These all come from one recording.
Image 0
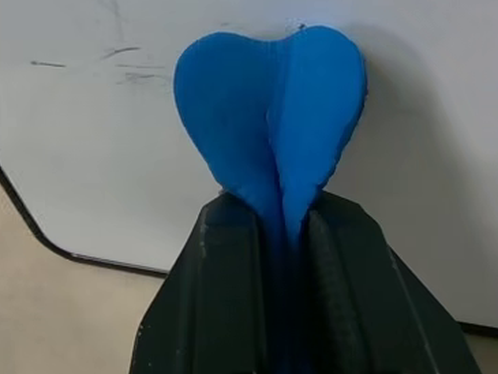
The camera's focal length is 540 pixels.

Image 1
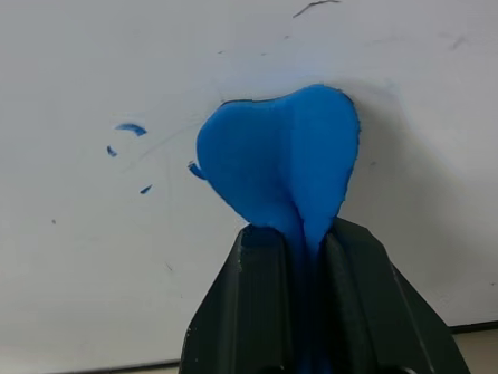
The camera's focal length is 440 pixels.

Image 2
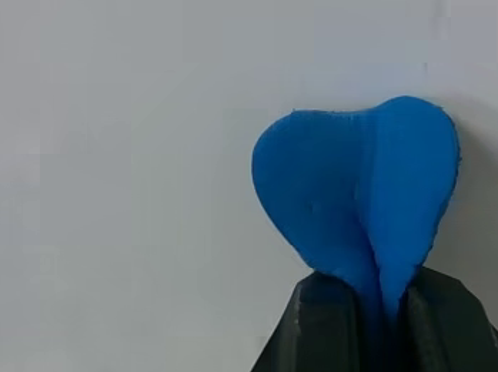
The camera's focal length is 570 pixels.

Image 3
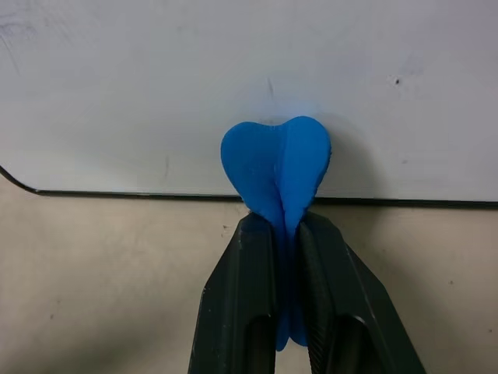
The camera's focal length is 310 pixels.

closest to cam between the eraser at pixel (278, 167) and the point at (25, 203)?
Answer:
the eraser at pixel (278, 167)
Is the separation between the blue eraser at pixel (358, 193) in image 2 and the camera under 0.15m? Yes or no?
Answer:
yes
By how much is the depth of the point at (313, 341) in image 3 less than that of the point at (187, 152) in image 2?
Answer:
0.051m
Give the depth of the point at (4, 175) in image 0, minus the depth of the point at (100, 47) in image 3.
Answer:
0.070m
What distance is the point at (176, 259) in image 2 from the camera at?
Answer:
0.135m
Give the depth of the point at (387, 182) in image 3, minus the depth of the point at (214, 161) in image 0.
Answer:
0.028m
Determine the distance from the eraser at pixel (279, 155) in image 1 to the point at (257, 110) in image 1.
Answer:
0.010m
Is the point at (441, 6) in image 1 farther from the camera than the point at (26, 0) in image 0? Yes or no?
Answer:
no
